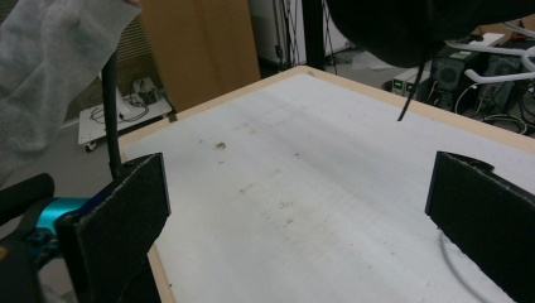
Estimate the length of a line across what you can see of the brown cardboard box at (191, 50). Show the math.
Actual size ≈ 79.2 cm
Endpoints: (154, 57), (252, 40)
Size in pixels = √((252 − 154)² + (57 − 40)²) = 99 px
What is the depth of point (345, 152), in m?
0.464
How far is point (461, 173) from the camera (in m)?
0.076
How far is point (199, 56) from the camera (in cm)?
209.6
